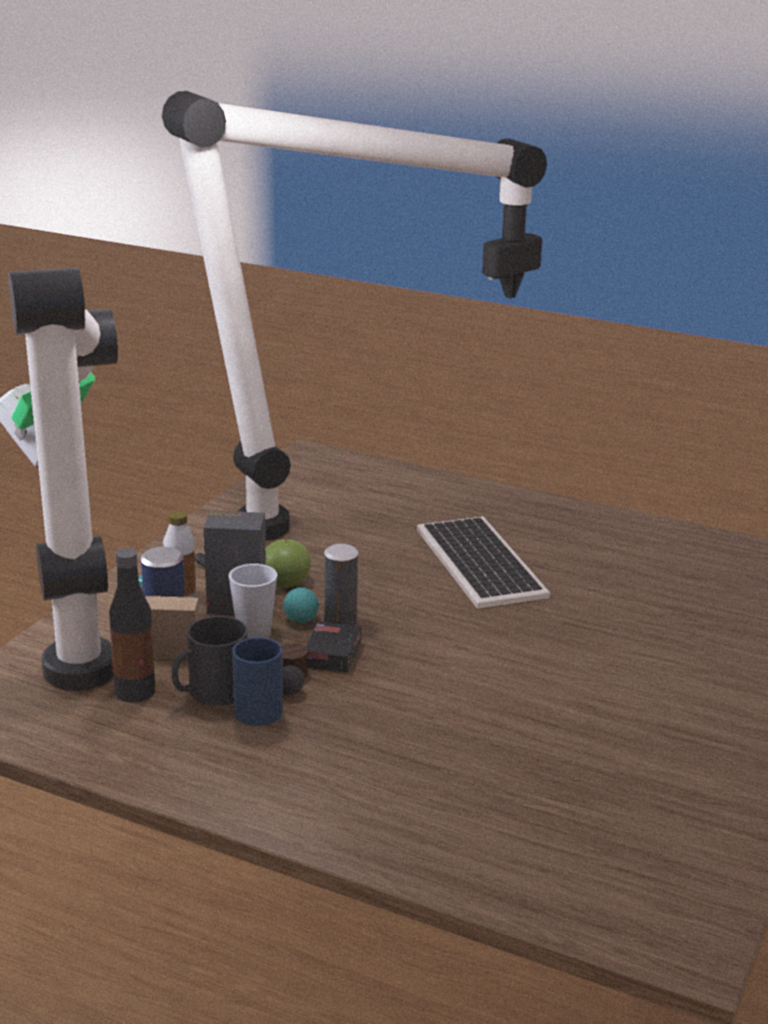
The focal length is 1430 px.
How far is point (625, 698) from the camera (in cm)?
213.0
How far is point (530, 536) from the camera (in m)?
2.610
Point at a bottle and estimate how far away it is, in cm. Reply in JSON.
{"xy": [131, 633], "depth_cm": 204.3}
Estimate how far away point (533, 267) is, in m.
2.692
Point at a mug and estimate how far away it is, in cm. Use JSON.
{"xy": [257, 681], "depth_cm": 201.3}
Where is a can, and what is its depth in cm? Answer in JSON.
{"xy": [341, 584], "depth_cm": 224.8}
